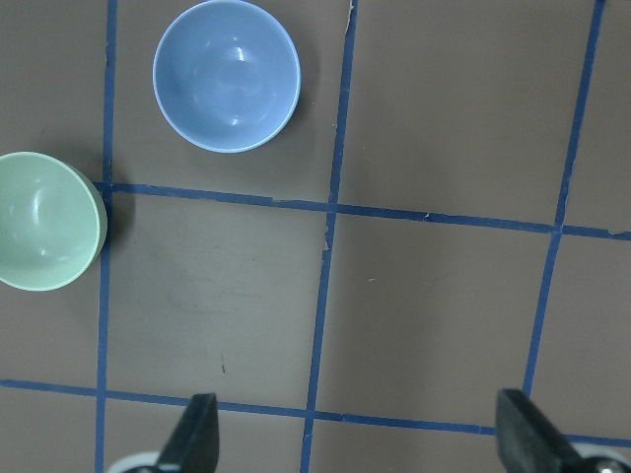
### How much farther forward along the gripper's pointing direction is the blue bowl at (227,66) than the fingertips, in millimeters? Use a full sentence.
To be level with the blue bowl at (227,66), the gripper must still advance 318 mm.

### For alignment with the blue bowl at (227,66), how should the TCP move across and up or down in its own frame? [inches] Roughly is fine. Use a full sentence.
To center the blue bowl at (227,66) on the tool axis, the gripper moves 4 in to the left and 8 in up.

